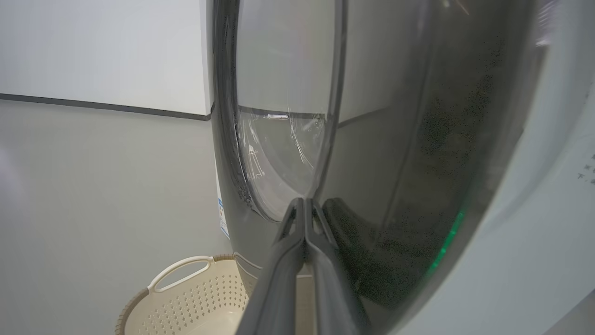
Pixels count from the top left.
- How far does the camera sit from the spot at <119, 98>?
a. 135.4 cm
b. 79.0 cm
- a. 135.4 cm
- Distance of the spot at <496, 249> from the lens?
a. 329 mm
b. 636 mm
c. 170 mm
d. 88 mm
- c. 170 mm
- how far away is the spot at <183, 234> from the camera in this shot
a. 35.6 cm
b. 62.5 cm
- b. 62.5 cm
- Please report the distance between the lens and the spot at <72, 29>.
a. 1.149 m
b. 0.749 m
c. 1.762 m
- a. 1.149 m
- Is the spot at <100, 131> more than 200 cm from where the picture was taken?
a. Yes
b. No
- b. No
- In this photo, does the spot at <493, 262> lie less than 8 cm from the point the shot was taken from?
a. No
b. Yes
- a. No
